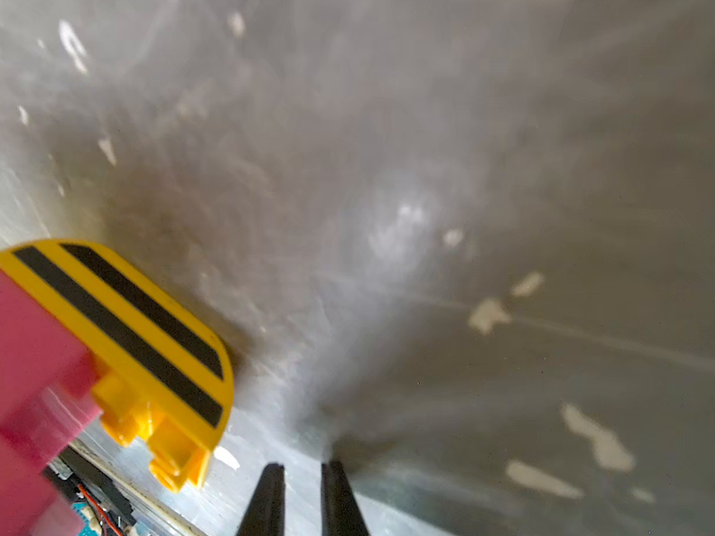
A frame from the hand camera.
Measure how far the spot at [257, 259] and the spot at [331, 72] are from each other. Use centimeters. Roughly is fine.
3 cm

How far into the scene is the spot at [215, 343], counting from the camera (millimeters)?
86 mm

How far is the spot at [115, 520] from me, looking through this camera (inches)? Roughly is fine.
14 in

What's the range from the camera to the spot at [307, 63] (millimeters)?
44 mm

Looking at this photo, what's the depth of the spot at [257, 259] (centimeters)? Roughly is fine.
7 cm

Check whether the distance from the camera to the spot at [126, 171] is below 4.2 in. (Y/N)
Y

